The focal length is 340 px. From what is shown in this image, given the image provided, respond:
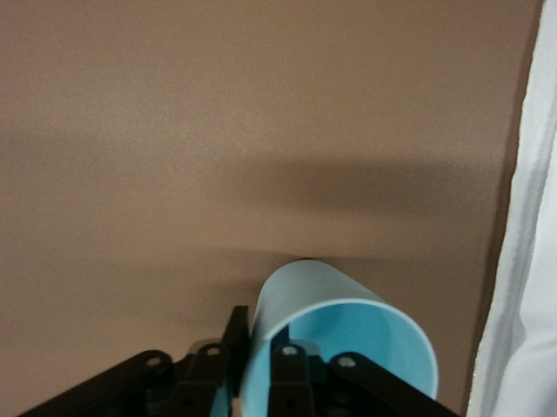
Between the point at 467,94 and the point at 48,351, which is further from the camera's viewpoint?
the point at 48,351

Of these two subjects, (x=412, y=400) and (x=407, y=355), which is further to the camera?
(x=407, y=355)

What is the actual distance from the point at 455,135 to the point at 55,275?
0.256 meters

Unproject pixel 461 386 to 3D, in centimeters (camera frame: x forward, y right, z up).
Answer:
(21.5, 11.6, -11.2)

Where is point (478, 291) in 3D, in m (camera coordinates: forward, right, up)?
(0.206, 0.121, -0.049)

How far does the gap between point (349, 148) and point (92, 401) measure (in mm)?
165

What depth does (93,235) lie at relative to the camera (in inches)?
8.03

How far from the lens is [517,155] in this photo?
0.639ft

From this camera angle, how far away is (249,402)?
12.8 centimetres

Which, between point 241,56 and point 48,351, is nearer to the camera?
point 241,56

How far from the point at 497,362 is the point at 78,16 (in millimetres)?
323

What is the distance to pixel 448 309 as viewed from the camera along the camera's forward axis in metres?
0.208

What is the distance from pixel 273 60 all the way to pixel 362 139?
0.221 ft

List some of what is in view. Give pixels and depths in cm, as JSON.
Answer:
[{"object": "blue cup", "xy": [348, 330], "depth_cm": 19.8}]

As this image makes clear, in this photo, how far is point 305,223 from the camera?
20.2 centimetres

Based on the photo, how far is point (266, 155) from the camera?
19.7 centimetres

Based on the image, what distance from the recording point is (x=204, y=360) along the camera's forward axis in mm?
112

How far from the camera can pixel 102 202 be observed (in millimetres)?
201
